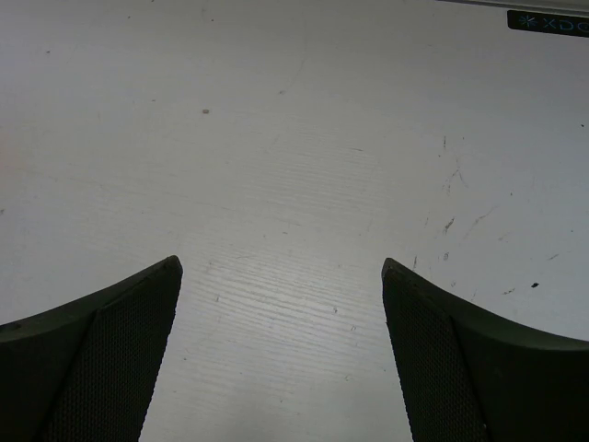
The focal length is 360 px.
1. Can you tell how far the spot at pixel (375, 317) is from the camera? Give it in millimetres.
242 millimetres, roughly.
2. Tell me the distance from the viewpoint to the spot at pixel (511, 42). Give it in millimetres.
367 millimetres from the camera.
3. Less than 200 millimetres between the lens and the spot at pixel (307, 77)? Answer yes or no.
No
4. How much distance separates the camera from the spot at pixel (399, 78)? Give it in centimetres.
Roughly 34.8 centimetres.
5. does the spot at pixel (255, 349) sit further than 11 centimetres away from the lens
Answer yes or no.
Yes
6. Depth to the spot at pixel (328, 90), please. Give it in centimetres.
The camera is 34.3 centimetres from the spot at pixel (328, 90).
